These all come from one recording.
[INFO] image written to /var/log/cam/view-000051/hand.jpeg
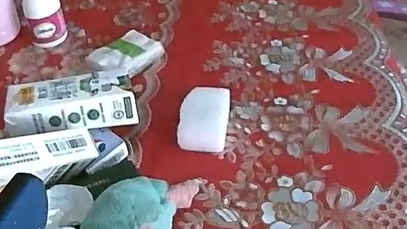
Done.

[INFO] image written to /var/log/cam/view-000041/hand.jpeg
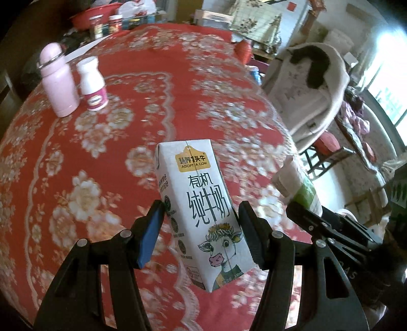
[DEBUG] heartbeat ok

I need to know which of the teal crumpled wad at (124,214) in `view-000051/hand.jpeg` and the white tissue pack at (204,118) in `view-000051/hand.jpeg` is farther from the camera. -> The white tissue pack
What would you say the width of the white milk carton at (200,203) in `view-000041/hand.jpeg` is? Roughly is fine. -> 0.05 m
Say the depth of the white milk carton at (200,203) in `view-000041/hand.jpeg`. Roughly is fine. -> 0.11 m
